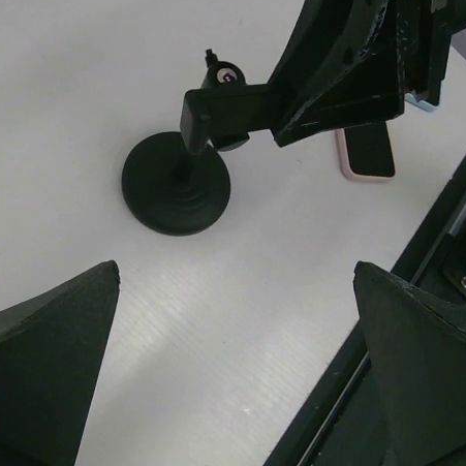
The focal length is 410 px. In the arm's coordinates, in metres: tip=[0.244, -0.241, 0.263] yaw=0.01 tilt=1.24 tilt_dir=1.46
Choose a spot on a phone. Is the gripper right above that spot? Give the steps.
Phone: at (365, 146)
Going straight down, the gripper lands at: (147, 328)
Offset right in the picture: about 0.249 m
Offset up in the picture: about 0.228 m
Picture right, in the arm's axes = (cos(yaw), sin(yaw)) = (cos(0.01), sin(0.01)) = (1.000, 0.010)
Picture up, in the arm's axes = (-sin(yaw), cos(yaw)) = (-0.010, 1.000)
Move = offset right * picture right + offset up * picture up = 0.249 * (1.000, 0.010) + 0.228 * (-0.010, 1.000) = (0.247, 0.230) m
Goal = tip + move = (0.244, -0.241) + (0.247, 0.230) = (0.491, -0.011) m
Length of the move = sqrt(0.247^2 + 0.230^2) = 0.338 m
Lined up (within 0.02 m)? 0.338 >= 0.02, so no
